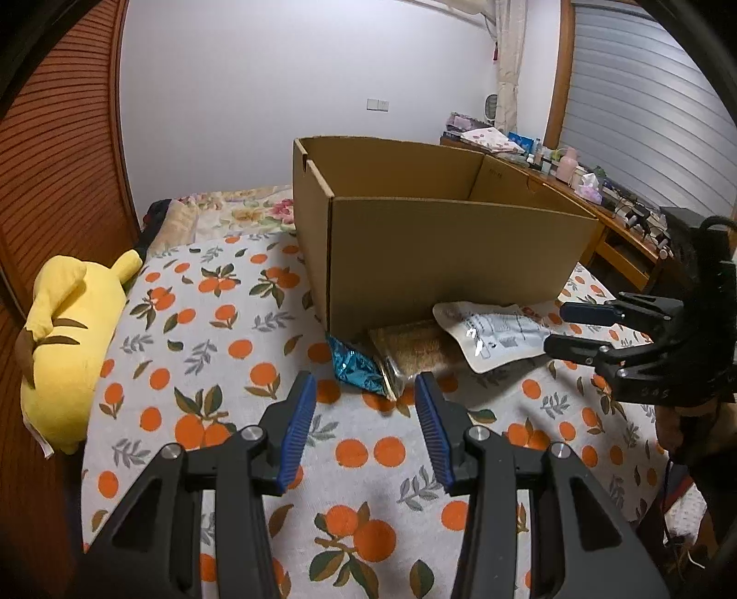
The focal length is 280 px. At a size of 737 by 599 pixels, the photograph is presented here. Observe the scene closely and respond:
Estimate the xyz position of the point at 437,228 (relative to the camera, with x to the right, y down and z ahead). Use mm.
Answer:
(46, -50, 175)

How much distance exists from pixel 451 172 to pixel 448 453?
42.5 cm

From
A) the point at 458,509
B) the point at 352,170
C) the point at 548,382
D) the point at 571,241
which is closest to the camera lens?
the point at 458,509

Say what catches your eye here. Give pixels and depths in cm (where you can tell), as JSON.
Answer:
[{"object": "cluttered wooden desk", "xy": [607, 221]}, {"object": "white printed pouch", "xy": [493, 332], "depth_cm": 20.0}, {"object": "shiny blue foil packet", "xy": [357, 366], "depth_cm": 18.8}, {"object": "wooden louvred door", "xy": [60, 161]}, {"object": "bedspread", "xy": [221, 349], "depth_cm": 20.8}, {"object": "yellow plush toy", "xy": [69, 346]}]

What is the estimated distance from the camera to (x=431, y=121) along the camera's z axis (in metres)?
1.889

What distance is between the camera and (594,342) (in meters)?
0.147

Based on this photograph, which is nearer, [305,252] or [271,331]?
[271,331]

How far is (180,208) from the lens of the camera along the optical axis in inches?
32.24

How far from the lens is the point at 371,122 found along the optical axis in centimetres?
178.2

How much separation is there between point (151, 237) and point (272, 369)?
789mm

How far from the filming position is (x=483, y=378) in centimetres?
21.4

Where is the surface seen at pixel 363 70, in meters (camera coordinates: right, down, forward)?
(-0.023, -1.647, 1.480)

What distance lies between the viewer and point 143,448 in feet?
0.431

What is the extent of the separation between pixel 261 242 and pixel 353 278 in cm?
20.5

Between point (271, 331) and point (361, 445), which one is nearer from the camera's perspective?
point (361, 445)

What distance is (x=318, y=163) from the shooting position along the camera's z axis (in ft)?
1.094

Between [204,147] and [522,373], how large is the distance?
2107mm

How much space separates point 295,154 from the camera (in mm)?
292
